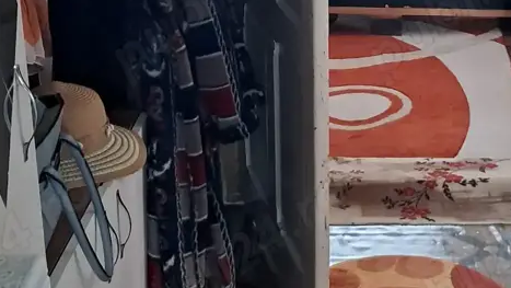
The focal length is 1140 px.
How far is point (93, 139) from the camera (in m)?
2.25
